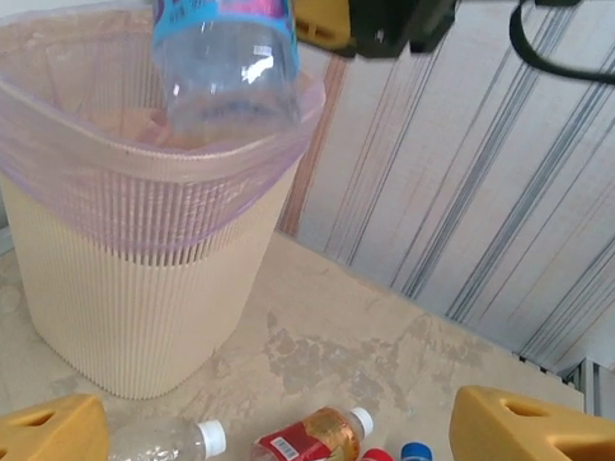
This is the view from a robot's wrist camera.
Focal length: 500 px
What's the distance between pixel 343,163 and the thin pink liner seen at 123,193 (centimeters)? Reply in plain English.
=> The real-world distance between pixel 343,163 and the thin pink liner seen at 123,193 is approximately 46.7 centimeters.
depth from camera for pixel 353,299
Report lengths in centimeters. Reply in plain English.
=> Seen from the camera, pixel 353,299 lies at a depth of 68.9 centimeters.
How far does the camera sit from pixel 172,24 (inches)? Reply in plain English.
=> The range from the camera to pixel 172,24 is 6.6 inches.
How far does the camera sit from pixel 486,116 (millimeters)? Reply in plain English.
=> Relative to the camera, pixel 486,116 sits at a depth of 631 millimeters.
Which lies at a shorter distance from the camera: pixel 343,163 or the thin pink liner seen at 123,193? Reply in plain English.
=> Comparing pixel 343,163 with the thin pink liner seen at 123,193, the nearer to the camera is the thin pink liner seen at 123,193.
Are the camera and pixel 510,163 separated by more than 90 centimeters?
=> no
